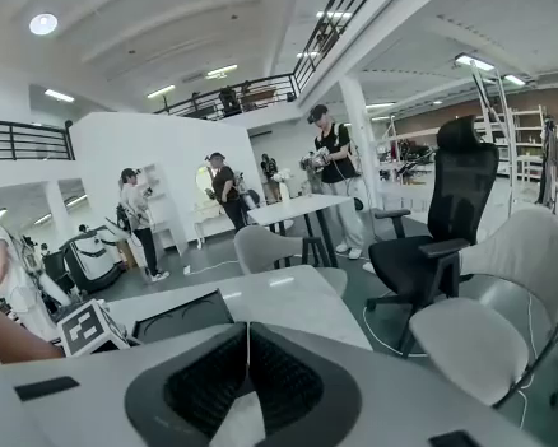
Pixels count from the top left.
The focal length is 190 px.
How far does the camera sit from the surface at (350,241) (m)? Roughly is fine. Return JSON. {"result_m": 2.1}
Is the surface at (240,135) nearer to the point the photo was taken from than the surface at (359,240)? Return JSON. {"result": false}
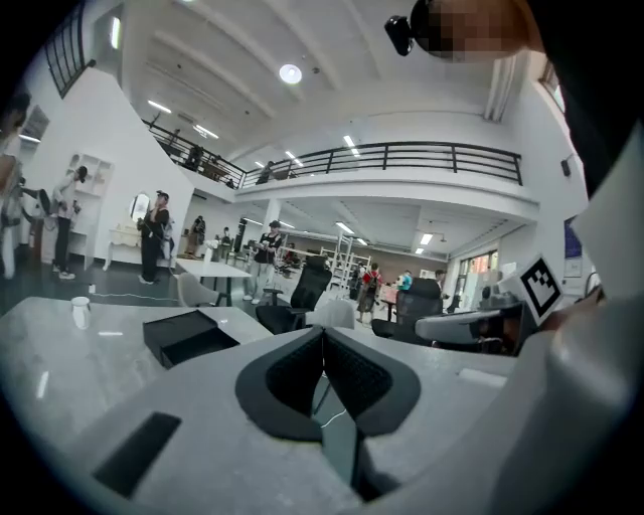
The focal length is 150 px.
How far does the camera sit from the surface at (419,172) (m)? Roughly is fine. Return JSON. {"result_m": 2.1}
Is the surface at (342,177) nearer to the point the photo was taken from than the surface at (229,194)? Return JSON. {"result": true}
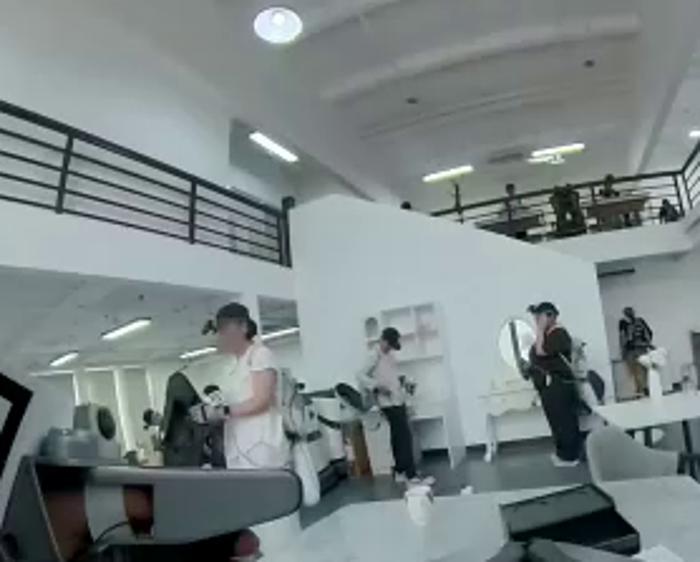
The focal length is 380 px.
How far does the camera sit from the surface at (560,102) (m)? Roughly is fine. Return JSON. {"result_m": 6.2}
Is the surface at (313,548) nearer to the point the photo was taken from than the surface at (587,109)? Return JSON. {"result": true}
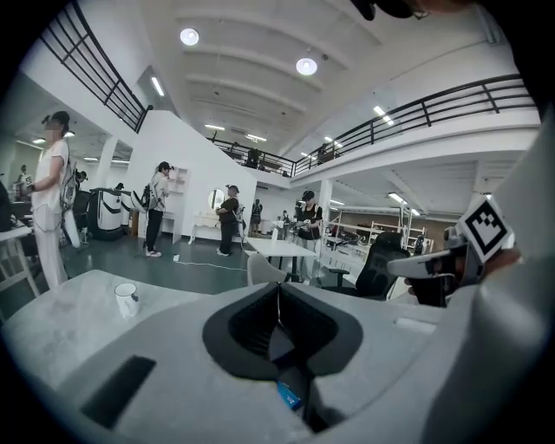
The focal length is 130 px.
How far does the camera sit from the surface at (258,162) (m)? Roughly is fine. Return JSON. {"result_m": 5.5}
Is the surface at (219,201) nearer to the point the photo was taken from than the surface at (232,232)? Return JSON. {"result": false}
